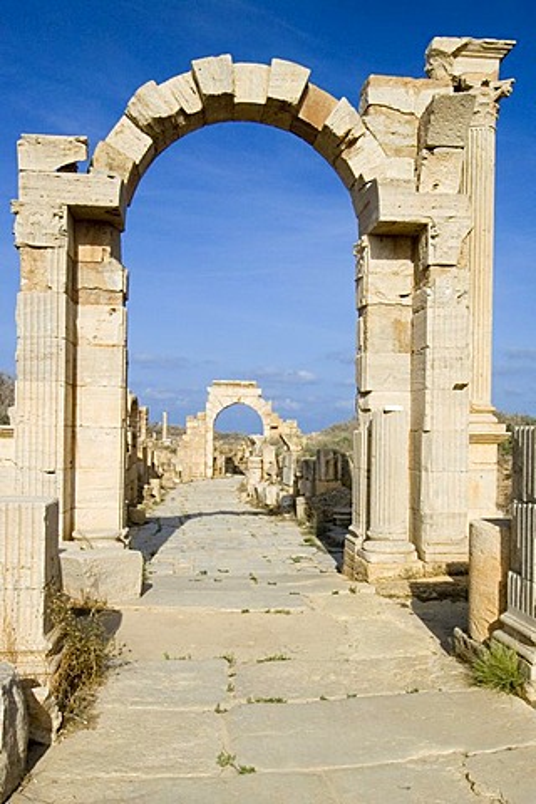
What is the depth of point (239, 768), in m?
3.69
